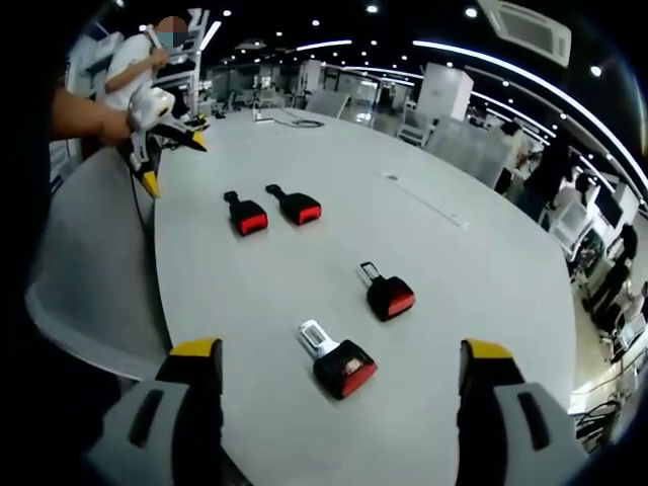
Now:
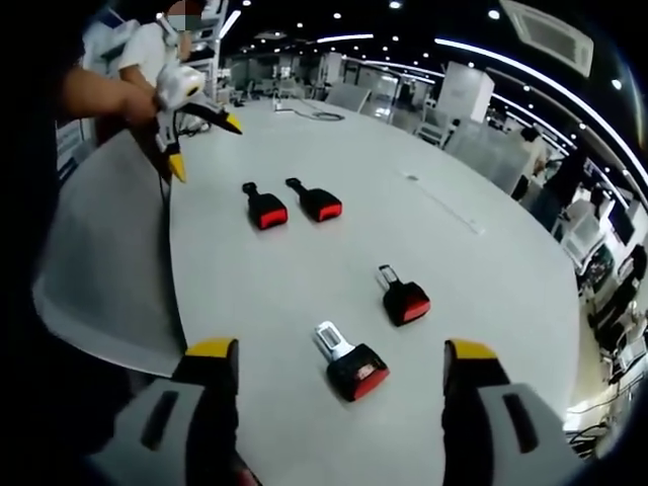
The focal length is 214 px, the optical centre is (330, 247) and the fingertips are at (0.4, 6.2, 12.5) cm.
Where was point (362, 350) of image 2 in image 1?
[348, 346]
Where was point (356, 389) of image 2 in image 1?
[344, 386]
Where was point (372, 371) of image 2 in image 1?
[358, 366]
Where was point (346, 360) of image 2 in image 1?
[331, 357]
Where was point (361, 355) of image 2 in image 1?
[347, 351]
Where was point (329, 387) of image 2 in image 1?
[316, 385]
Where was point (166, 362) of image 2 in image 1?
[154, 368]
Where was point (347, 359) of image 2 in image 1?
[333, 356]
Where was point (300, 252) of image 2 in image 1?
[281, 255]
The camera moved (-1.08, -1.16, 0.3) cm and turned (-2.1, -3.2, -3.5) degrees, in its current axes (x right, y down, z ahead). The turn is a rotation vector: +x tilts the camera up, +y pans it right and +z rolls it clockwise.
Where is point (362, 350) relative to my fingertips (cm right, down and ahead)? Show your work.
Same point in image 1: (348, 346)
Lens distortion: too large to triangulate
Estimated depth: about 19.2 cm
Right of the camera: about 3.2 cm
Down from the camera: about 10.2 cm
From the fingertips = (right, down, depth) - fingertips = (3.2, 10.2, 19.2) - (0.4, 6.2, 12.5) = (2.8, 4.0, 6.7) cm
Between the fingers? no
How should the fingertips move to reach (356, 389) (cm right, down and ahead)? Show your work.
Same point in image 1: (344, 386)
Lens distortion: too large to triangulate
Estimated depth: about 16.3 cm
Right of the camera: about 2.4 cm
Down from the camera: about 12.9 cm
From the fingertips = (right, down, depth) - fingertips = (2.4, 12.9, 16.3) - (0.4, 6.2, 12.5) = (2.0, 6.7, 3.8) cm
Between the fingers? no
